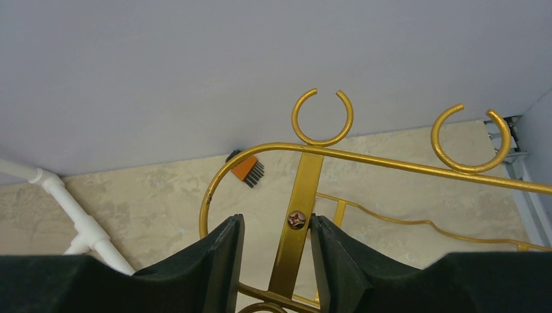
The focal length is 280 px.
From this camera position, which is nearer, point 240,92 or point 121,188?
point 240,92

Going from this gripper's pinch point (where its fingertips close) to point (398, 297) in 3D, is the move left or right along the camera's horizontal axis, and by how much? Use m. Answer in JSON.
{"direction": "right", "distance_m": 0.021}

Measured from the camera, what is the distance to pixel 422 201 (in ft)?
1.461

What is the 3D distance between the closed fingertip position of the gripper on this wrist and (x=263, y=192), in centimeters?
36.1

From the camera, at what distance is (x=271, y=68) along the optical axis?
35.1cm

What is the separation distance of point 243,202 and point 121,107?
245mm

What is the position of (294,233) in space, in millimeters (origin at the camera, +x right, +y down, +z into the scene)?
(7, 37, 141)

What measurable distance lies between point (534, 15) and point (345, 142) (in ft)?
0.950

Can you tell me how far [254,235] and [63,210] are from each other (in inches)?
16.47

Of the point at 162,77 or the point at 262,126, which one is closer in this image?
the point at 162,77

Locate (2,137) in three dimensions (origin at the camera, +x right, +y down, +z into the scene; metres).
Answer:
(-0.468, -0.038, 0.470)

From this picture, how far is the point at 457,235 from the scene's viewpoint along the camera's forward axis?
0.416 metres

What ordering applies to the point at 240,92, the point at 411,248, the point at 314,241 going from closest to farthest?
the point at 314,241 < the point at 240,92 < the point at 411,248

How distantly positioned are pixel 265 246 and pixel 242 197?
0.319ft

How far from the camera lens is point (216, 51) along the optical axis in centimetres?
32.3

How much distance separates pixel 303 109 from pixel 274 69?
0.100 metres

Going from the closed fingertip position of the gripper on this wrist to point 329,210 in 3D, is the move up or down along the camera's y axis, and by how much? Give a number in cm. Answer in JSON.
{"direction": "down", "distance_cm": 5.7}

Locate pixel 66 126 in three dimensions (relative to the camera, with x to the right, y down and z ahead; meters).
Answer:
(-0.344, -0.055, 0.447)

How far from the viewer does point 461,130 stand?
0.475 meters

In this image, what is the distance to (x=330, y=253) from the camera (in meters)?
0.092

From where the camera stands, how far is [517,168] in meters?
0.446

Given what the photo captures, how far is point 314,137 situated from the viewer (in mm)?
515

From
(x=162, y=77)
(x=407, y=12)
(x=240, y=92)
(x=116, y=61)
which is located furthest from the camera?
(x=240, y=92)

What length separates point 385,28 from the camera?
302 mm

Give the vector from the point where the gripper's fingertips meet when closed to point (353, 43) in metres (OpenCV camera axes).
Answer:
(0.083, -0.159, 0.171)

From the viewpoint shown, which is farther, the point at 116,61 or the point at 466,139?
the point at 466,139

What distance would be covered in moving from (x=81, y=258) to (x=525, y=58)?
1.579 feet
